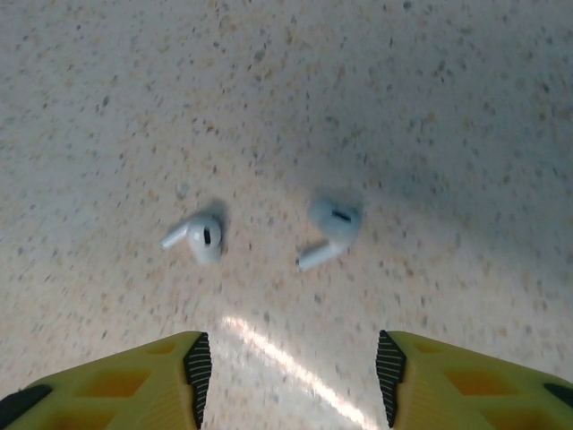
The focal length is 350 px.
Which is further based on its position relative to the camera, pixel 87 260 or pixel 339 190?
pixel 87 260

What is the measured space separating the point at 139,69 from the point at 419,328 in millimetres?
176

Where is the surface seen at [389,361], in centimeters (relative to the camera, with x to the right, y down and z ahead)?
(2.4, 3.4, 8.4)

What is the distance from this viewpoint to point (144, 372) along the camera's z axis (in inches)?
2.73

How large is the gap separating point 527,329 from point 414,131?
8.8cm

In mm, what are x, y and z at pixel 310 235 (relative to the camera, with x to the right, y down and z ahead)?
(10, 7, 154)

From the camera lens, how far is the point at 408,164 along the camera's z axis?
0.140 m

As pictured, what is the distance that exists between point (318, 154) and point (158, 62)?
9.1 centimetres

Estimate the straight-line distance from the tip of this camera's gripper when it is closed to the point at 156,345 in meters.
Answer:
0.035

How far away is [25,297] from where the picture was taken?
0.676 feet

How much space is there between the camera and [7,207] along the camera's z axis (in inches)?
8.04

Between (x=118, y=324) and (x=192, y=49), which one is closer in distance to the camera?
(x=192, y=49)

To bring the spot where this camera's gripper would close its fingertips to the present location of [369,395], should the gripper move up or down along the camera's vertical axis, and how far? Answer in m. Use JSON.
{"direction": "down", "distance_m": 0.042}

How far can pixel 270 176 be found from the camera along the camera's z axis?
0.157 m

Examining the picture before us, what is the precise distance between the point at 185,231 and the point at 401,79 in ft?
0.378

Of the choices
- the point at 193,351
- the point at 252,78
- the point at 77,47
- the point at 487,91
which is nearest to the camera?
the point at 193,351

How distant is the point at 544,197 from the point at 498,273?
1.28 inches

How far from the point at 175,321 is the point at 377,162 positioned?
0.125 meters

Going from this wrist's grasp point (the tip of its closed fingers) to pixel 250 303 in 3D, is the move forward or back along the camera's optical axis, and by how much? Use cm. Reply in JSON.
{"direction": "forward", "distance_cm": 7.1}

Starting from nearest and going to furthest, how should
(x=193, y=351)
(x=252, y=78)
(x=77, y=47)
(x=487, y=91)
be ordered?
(x=193, y=351) → (x=487, y=91) → (x=252, y=78) → (x=77, y=47)

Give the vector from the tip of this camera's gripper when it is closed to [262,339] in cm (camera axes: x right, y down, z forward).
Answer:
(-1.3, 2.2, 7.1)

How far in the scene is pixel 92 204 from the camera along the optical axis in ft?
0.611

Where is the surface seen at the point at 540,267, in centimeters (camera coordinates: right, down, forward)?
(9.4, 1.8, 13.0)

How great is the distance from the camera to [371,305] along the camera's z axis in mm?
148

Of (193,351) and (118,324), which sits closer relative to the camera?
(193,351)

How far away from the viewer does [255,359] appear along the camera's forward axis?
16.6cm

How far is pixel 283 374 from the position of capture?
16.3 centimetres
